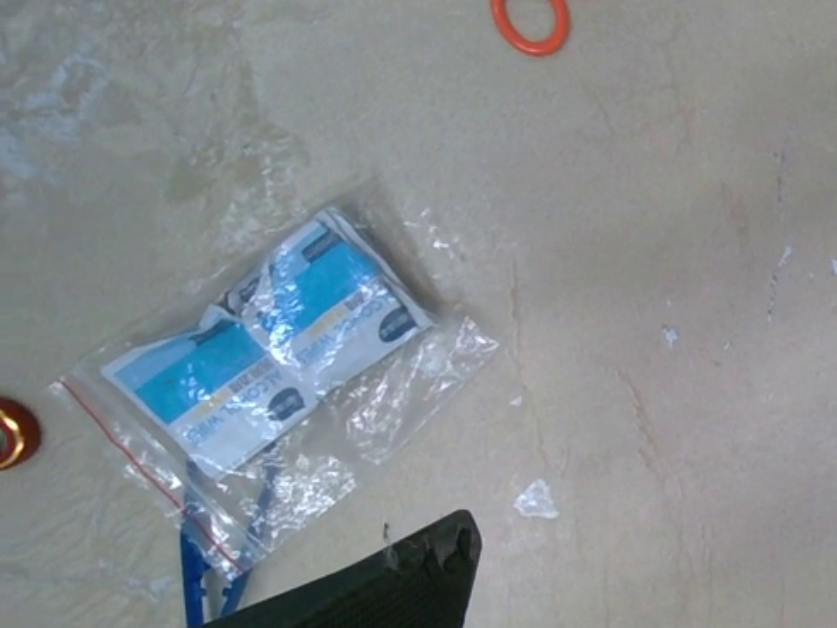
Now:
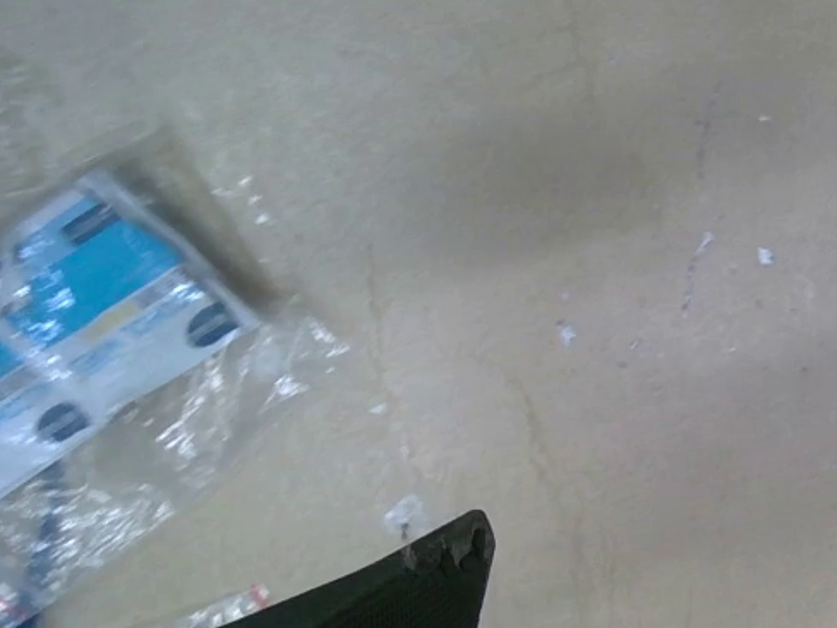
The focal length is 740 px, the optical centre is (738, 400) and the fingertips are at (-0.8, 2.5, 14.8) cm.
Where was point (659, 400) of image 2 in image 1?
[750, 397]
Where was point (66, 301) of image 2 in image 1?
[299, 305]
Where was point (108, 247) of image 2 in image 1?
[331, 263]
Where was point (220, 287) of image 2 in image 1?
[405, 294]
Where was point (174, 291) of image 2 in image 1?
[373, 297]
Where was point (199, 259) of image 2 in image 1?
[391, 274]
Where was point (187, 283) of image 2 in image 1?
[383, 291]
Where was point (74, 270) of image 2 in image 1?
[307, 281]
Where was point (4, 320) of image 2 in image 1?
[257, 320]
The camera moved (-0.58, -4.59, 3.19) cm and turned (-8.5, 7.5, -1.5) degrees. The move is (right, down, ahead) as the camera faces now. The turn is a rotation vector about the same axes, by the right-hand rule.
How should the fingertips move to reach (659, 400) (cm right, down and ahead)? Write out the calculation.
Match in image 1: (750, 397)
Lens distortion: small
With the camera's turn undone = (750, 397) rotated by (8.5, -7.5, 1.5) degrees = (654, 285)
Shift in y = 285 - 400 = -115 px
Pixels from centre = 285 - 400 = -115 px
Depth = (focal length * move down - pixels from centre * move ahead) / shift = (740 * (-4.59) - (-115) * 3.19) / (-115) = (-3396.6 - (-366.85)) / (-115) = -3029.75 / (-115) = 26.3 cm
Right of the camera = (x - centre x) * depth / focal length = (659 - 738) * 26.3 / 740 = -2.8 cm
Down from the camera = (y - centre y) * depth / focal length = (400 - 400) * 26.3 / 740 = 0.0 cm
Offset = (right, down, depth) - fingertips = (-2.8, 0.0, 26.3) - (-0.8, 2.5, 14.8) = (-2.0, -2.5, 11.5) cm
Between the fingers? no
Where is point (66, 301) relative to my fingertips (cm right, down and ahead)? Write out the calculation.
Match in image 1: (299, 305)
Lens distortion: small
With the camera's turn undone = (299, 305) rotated by (8.5, -7.5, 1.5) degrees = (142, 161)
Shift in y = 161 - 301 = -140 px
Pixels from centre = 161 - 400 = -239 px
Depth = (focal length * move down - pixels from centre * move ahead) / shift = (740 * (-4.59) - (-239) * 3.19) / (-140) = (-3396.6 - (-762.41)) / (-140) = -2634.19 / (-140) = 18.8 cm
Right of the camera: about -17.3 cm
Down from the camera: about -2.6 cm
Offset = (right, down, depth) - fingertips = (-17.3, -2.6, 18.8) - (-0.8, 2.5, 14.8) = (-16.5, -5.1, 4.0) cm
Between the fingers? no
